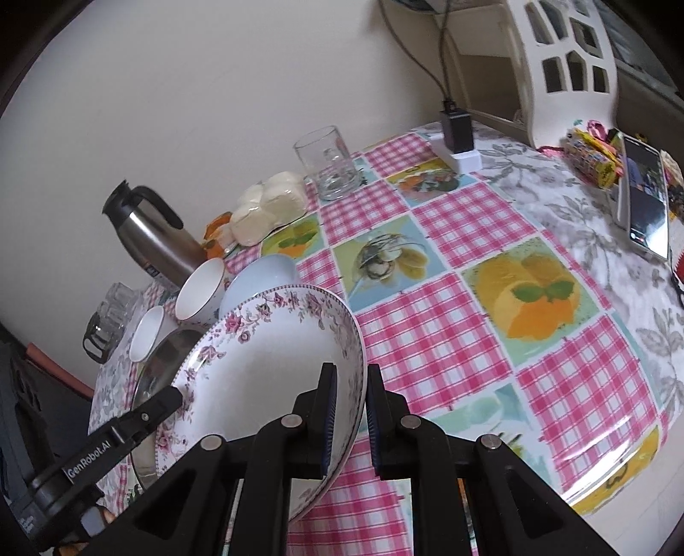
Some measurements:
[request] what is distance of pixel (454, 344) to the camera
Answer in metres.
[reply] 0.221 m
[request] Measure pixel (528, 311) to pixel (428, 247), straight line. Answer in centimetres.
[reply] 13.9 cm
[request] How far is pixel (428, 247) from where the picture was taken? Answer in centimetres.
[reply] 29.5 cm
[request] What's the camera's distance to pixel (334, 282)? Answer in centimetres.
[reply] 32.5 cm
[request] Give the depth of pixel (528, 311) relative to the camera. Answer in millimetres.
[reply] 204 mm
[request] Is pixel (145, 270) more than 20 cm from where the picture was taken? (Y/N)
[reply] Y
